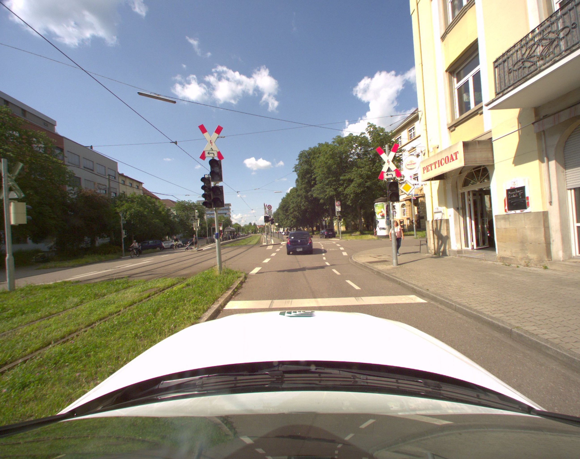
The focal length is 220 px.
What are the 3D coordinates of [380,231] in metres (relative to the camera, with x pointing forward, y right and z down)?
(23.26, 9.32, 0.33)

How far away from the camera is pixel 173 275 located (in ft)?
28.0

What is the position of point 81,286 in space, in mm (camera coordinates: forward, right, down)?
(7342, -7185, 1947)

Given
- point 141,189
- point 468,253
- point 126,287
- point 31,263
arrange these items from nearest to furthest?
point 126,287 → point 468,253 → point 31,263 → point 141,189

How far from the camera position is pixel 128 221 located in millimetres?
27460

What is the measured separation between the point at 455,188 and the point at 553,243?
3715 mm

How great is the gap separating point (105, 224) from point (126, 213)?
247cm

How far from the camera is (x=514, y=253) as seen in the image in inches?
246

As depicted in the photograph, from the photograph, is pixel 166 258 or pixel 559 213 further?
pixel 166 258

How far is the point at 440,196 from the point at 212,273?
9645 mm

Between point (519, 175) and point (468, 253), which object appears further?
point (468, 253)

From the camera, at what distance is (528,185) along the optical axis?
19.2ft

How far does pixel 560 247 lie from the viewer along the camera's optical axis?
5.36 meters

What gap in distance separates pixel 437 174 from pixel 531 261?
3681mm

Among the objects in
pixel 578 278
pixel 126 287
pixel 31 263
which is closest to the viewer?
pixel 578 278

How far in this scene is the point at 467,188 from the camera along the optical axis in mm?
8321

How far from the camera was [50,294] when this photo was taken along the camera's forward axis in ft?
21.3

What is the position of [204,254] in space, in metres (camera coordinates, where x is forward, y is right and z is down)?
(18.34, -7.59, 2.17)

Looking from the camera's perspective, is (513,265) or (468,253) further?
(468,253)

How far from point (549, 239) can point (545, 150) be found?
2.21 metres

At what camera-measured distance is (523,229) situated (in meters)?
5.95

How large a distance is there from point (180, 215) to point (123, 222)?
41.2 m

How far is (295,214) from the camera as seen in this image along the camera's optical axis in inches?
1934
